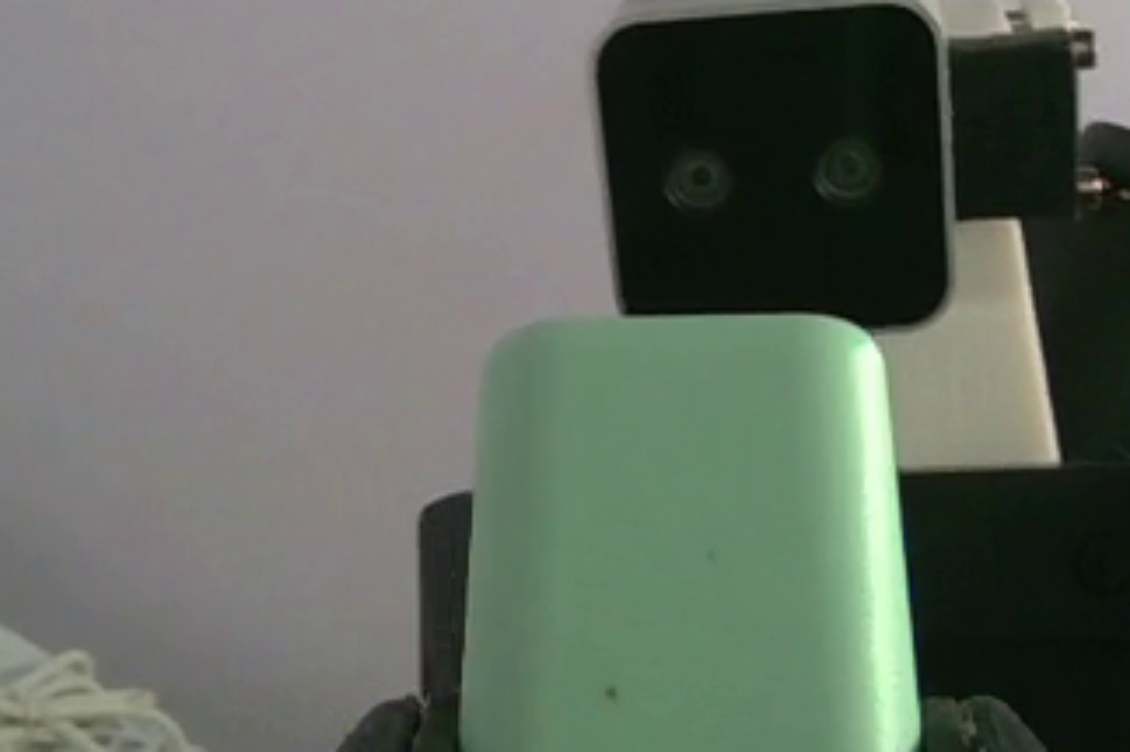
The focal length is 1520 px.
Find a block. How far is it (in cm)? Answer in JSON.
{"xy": [690, 592], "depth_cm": 8.6}
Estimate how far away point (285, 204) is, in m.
0.799
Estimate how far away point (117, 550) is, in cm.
82.3
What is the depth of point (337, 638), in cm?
81.3
